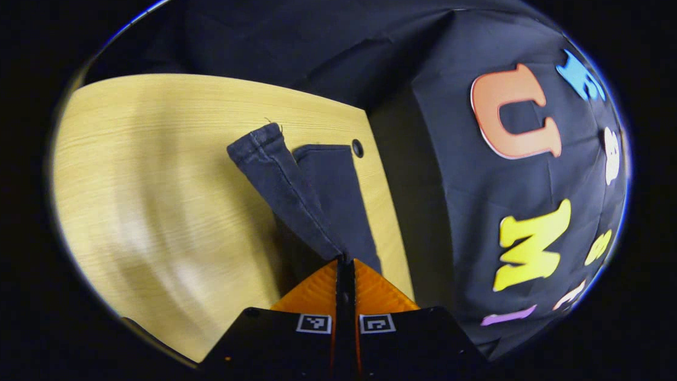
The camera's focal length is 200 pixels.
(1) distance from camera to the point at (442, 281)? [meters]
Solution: 0.530 m.
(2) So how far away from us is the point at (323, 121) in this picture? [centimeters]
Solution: 37.3 cm.
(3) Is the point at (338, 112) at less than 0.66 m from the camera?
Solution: Yep.
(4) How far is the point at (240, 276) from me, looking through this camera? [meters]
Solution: 0.182 m.
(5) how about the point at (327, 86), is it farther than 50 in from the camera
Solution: Nope.
